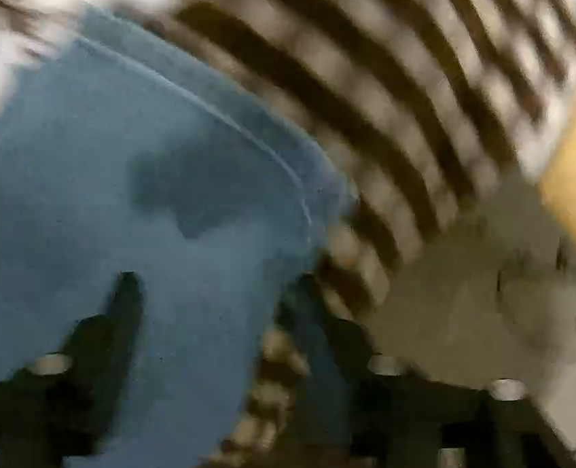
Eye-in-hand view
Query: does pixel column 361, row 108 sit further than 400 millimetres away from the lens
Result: no
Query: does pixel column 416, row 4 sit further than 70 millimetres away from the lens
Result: yes
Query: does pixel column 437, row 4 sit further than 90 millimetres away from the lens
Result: yes
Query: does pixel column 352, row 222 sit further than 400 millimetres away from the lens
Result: no
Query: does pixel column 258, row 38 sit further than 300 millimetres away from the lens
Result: no
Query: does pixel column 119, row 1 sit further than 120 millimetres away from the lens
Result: yes
